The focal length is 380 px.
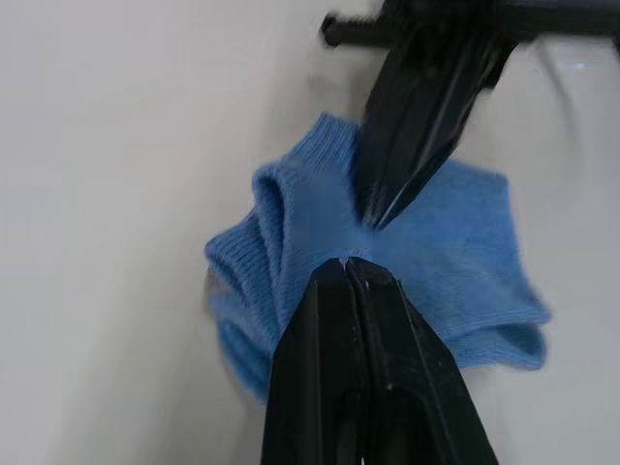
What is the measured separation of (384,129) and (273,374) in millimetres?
80

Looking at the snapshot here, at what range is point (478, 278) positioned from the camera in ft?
0.417

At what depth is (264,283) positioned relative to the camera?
10.3 cm

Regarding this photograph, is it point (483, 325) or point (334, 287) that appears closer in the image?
point (334, 287)

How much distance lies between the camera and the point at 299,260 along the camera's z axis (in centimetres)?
9.8

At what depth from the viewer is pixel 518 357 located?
0.397ft

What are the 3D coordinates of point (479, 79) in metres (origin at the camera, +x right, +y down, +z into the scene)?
(0.049, -0.045, 0.111)

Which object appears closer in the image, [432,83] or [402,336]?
[402,336]

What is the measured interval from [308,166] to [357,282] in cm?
4.4

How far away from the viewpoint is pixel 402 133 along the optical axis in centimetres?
11.2

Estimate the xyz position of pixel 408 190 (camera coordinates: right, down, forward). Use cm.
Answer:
(2.8, -1.2, 11.0)

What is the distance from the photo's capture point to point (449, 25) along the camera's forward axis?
0.112 m

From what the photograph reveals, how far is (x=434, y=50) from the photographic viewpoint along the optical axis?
112 millimetres

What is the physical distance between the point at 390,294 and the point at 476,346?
0.217 feet

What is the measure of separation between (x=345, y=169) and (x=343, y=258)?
0.027 metres

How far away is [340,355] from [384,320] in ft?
0.034

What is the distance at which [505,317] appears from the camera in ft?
0.399

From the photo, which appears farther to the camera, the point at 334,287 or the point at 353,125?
the point at 353,125

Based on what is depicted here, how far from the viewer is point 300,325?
68 millimetres

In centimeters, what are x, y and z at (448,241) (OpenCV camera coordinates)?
(4.7, 0.3, 12.9)

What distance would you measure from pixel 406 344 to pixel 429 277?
0.215ft
